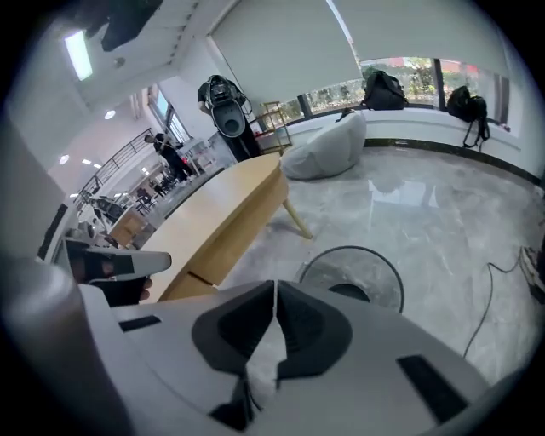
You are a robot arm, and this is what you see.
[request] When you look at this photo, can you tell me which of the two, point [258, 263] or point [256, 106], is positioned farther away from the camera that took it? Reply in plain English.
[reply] Of the two, point [258, 263] and point [256, 106], the farther is point [256, 106].
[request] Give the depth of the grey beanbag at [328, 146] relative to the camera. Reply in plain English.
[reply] From the viewpoint of this photo, the grey beanbag at [328, 146] is 71.5 centimeters away.
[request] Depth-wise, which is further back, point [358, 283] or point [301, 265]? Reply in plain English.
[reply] Comparing how far point [358, 283] and point [301, 265] are from the camera, the farther is point [301, 265].
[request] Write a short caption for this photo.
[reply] A gripper's wide-angle view of a bright room with a wooden table, a beanbag and bags on the windowsill.
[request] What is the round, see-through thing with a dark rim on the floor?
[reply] It looks like a bin, seen from above.
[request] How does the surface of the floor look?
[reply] Shiny grey with marble-like veining
